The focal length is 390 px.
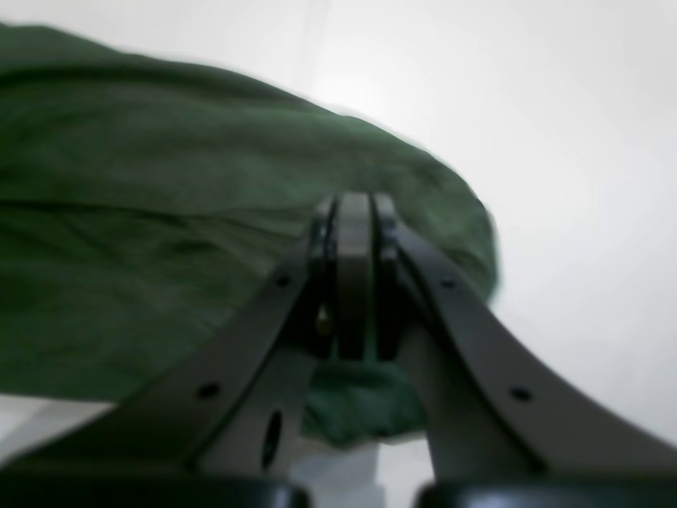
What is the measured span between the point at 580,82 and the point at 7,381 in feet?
1.110

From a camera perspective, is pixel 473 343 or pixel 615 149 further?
pixel 615 149

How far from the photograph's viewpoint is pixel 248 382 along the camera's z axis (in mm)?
60

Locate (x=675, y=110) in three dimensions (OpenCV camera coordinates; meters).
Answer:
(0.195, -0.083, 0.210)

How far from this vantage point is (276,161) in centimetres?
18.7

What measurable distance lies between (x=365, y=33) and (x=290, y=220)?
10.6 cm

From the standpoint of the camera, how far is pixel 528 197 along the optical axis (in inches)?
8.41

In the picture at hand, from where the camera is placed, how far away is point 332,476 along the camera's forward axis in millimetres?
230

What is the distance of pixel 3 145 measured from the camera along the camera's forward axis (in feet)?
0.579

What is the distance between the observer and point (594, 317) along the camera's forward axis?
0.735 feet

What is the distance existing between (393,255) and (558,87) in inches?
7.19

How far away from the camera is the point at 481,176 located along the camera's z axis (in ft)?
0.694

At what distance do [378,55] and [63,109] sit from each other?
0.492ft

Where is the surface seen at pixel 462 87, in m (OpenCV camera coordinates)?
(0.068, -0.090, 0.205)

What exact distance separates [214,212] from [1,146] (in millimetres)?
94

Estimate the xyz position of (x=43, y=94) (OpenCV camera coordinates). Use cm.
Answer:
(-13.0, -7.0, 17.8)

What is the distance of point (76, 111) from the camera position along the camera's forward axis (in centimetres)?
17.8

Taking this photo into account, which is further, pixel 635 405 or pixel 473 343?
pixel 635 405

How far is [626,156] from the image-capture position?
21.2cm

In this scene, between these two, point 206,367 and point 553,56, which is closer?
point 206,367

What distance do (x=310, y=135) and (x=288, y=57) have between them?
4.8 centimetres
